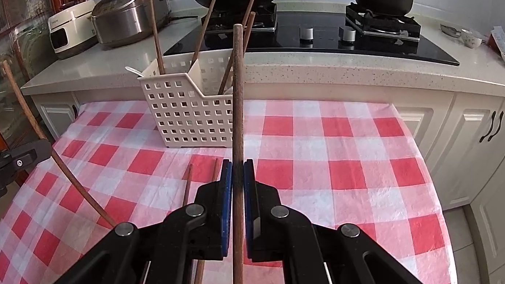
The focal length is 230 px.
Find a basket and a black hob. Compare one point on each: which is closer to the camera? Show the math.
Basket: at (187, 109), depth ≈ 33.9 cm
Black hob: at (325, 25), depth ≈ 61.9 cm
Comparison: 33.9 < 61.9
Closer: basket
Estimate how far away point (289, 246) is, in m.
0.062
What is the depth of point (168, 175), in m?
0.344
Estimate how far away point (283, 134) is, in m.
0.397
